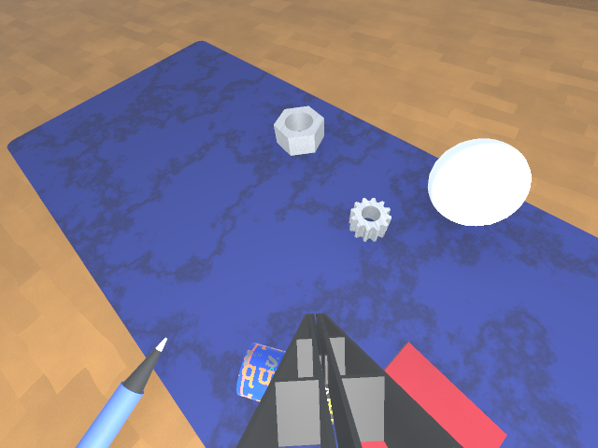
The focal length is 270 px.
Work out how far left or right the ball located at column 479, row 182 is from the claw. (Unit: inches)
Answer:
4 in to the right
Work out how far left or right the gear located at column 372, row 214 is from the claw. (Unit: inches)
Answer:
2 in to the right
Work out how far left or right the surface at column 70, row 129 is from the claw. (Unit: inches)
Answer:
10 in to the left
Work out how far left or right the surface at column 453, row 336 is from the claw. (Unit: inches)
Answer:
3 in to the right
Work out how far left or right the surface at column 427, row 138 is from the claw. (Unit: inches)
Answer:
4 in to the right
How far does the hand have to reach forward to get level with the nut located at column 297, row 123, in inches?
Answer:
5 in
